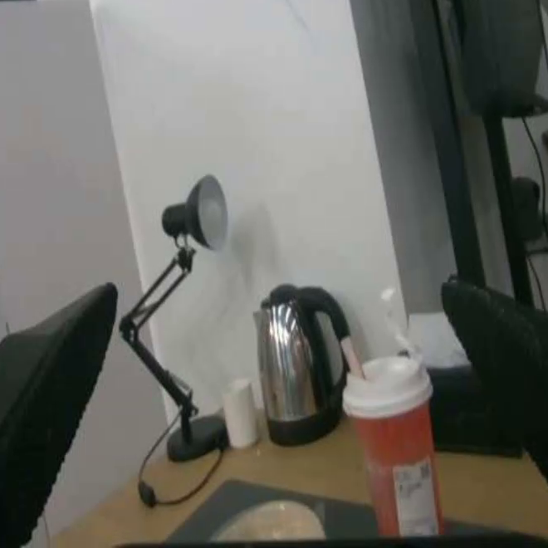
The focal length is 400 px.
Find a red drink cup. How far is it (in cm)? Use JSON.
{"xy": [387, 409], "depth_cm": 38.0}
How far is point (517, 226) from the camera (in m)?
1.210
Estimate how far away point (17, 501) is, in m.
0.074
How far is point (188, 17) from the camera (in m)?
1.059
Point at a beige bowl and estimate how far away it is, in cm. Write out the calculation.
Location: (279, 520)
Opposite edges: (229, 522), (319, 519)
Apparent size = sqrt((319 - 229)^2 + (522 - 519)^2) = 90 px
True size: about 11.5 cm
Distance = focal length * true size / apparent size = 400 * 11.5 / 90 = 51.1 cm
